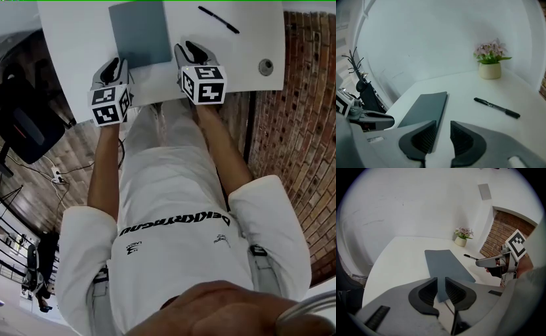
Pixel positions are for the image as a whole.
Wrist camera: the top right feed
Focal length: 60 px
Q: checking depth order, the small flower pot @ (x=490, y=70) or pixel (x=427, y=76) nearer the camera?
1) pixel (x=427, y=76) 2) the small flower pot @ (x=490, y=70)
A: 2)
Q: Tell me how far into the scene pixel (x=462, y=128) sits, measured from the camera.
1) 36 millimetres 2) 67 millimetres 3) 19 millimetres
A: 2)
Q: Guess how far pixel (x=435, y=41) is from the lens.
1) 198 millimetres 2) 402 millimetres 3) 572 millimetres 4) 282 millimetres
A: 2)
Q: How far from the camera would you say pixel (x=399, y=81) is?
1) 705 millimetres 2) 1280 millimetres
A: 1)
